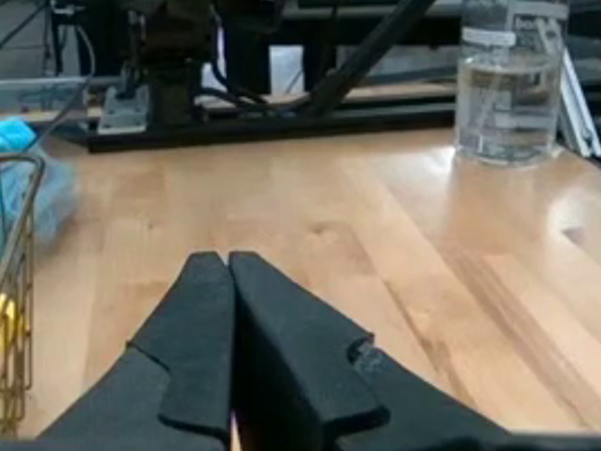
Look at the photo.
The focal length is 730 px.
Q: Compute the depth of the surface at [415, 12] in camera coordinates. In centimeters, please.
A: 76.6
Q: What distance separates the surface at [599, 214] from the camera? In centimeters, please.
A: 61.1
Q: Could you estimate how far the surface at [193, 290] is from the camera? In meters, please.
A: 0.091
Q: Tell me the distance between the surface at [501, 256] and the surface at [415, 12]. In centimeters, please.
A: 32.6
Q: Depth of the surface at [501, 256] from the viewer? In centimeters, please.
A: 54.6
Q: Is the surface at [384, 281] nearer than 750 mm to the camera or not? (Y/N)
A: Y
